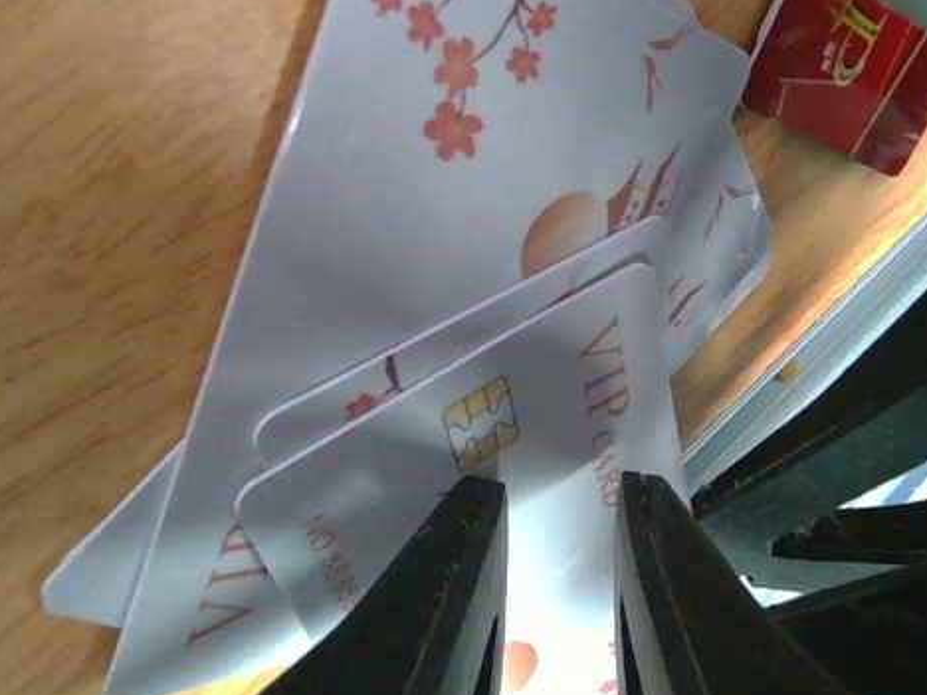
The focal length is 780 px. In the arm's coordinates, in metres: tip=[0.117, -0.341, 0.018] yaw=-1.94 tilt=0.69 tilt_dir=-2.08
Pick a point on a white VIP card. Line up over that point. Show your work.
White VIP card: pixel (502, 107)
Spot straight below the gripper: (531, 487)
Gap right in the image ≈ -0.001 m
Gap up in the image ≈ 0.051 m
Image right, in the arm's axes = (cos(yaw), sin(yaw)) = (cos(-1.94), sin(-1.94)) = (-0.361, -0.933)
Image up, in the arm's axes = (-sin(yaw), cos(yaw)) = (0.933, -0.361)
Move = gap right * image right + gap up * image up = -0.001 * (-0.361, -0.933) + 0.051 * (0.933, -0.361) = (0.048, -0.017) m
Target = tip + move = (0.117, -0.341) + (0.048, -0.017) = (0.165, -0.358) m
Length of the move = sqrt(0.048^2 + (-0.017)^2) = 0.051 m
Lined up already (within 0.02 m)? 0.051 >= 0.02, so no
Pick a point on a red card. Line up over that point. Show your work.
Red card: pixel (844, 70)
Spot straight below the gripper: (531, 487)
Gap right in the image ≈ 0.057 m
Gap up in the image ≈ 0.043 m
Image right, in the arm's axes = (cos(yaw), sin(yaw)) = (cos(-1.94), sin(-1.94)) = (-0.361, -0.933)
Image up, in the arm's axes = (-sin(yaw), cos(yaw)) = (0.933, -0.361)
Move = gap right * image right + gap up * image up = 0.057 * (-0.361, -0.933) + 0.043 * (0.933, -0.361) = (0.020, -0.069) m
Target = tip + move = (0.117, -0.341) + (0.020, -0.069) = (0.137, -0.410) m
Length of the move = sqrt(0.020^2 + (-0.069)^2) = 0.072 m
Lined up already (within 0.02 m)? 0.072 >= 0.02, so no
